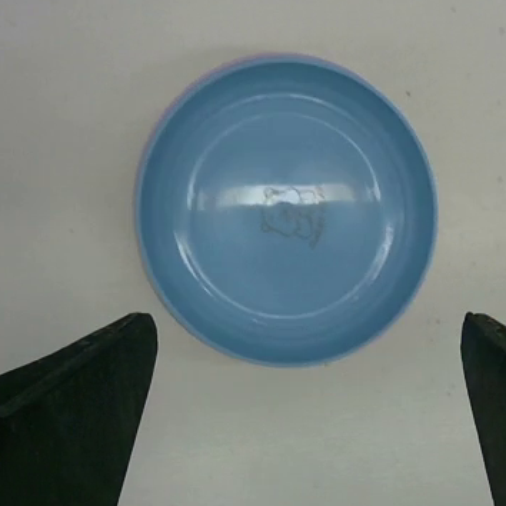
The blue plate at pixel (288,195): left or right of the hand? left
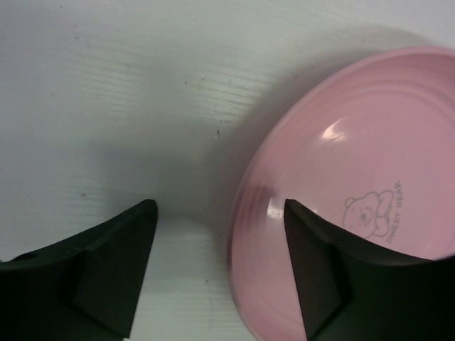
The pink plate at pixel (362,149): left or right of the hand? right
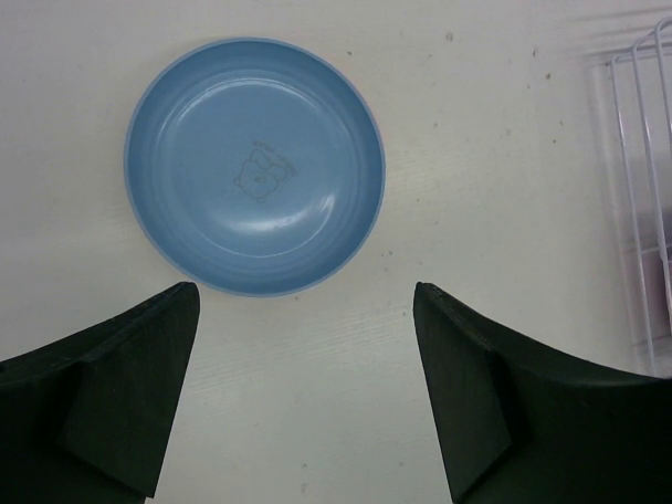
The blue plate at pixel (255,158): left or right of the hand? left
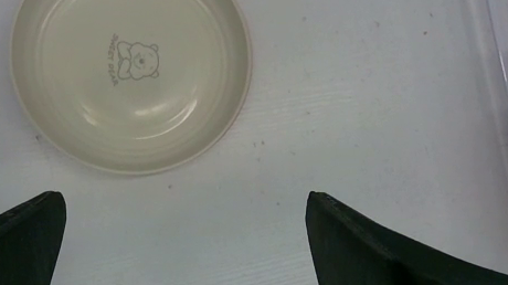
The cream-yellow round plate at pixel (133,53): left or right of the hand? left
